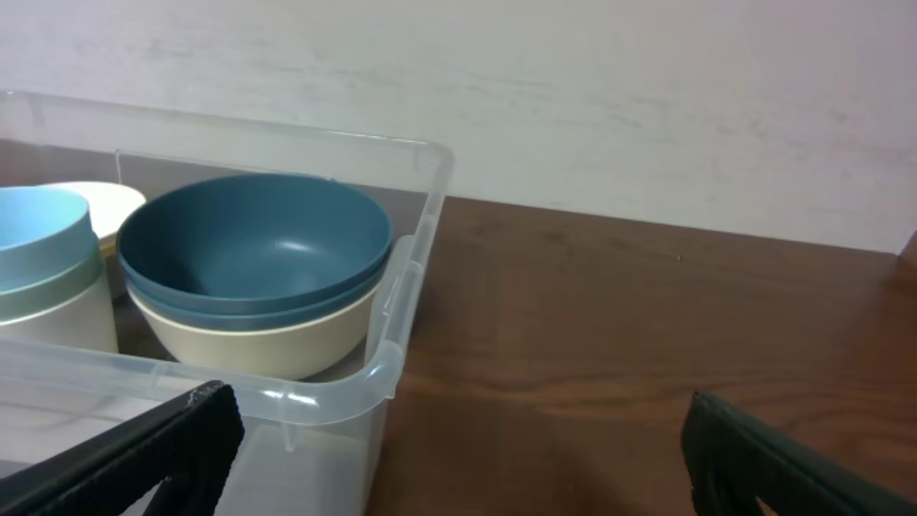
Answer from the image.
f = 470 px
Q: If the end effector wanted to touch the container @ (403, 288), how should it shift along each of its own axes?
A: Left by 2.6 centimetres; down by 3.8 centimetres; forward by 12.9 centimetres.
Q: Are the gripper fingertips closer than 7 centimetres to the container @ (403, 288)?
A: No
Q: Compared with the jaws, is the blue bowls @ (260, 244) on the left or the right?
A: Left!
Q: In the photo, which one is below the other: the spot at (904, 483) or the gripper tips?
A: The spot at (904, 483).
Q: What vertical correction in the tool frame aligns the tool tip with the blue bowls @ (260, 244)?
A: Down by 7.8 centimetres.
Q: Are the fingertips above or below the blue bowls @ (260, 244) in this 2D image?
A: Below.
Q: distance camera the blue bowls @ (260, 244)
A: 38.1 centimetres.
